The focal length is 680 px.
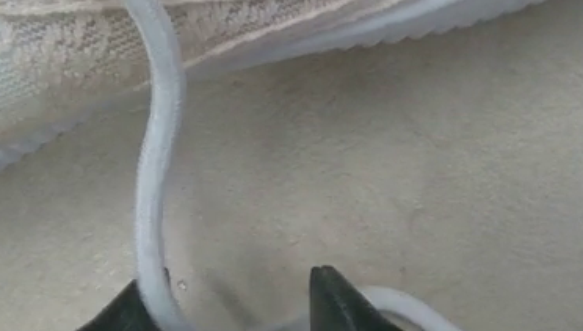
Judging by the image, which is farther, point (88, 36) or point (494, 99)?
point (494, 99)

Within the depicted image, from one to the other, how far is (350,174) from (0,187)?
0.087 m

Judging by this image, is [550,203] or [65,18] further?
[550,203]

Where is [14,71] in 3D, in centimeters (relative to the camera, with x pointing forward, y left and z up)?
(9.9, 4.1, 1.4)

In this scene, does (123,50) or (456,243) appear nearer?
(123,50)

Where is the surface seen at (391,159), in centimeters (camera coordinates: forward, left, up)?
(16.2, -2.3, 0.1)

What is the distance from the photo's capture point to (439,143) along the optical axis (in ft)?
0.530

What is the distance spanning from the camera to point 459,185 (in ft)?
0.534

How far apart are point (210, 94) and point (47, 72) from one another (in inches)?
2.50

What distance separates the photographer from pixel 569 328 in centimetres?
16.7

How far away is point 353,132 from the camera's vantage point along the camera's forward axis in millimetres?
162

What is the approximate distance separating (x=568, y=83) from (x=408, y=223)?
0.047m

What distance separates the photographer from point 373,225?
165 mm

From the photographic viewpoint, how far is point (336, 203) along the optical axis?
0.538ft

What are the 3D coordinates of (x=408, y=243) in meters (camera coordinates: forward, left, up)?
(0.165, -0.028, -0.019)

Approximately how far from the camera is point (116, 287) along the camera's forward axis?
16.9 centimetres

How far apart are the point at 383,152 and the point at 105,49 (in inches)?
3.16

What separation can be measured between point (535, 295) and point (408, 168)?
1.72 inches

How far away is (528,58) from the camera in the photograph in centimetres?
15.9

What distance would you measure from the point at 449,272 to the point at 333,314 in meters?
0.060

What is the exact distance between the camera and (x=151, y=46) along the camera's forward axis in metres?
0.094
